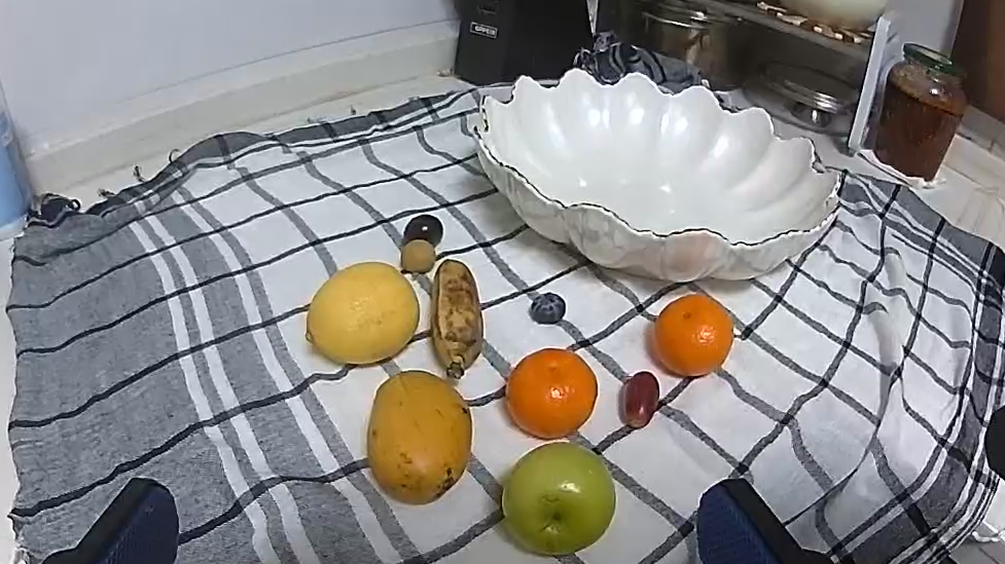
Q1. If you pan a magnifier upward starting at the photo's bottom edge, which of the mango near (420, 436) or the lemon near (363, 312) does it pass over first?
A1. The mango.

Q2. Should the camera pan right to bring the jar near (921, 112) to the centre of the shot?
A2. Yes.

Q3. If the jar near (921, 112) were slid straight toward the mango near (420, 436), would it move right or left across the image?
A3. Left.

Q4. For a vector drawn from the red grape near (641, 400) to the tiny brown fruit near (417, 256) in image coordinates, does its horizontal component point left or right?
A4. Left.

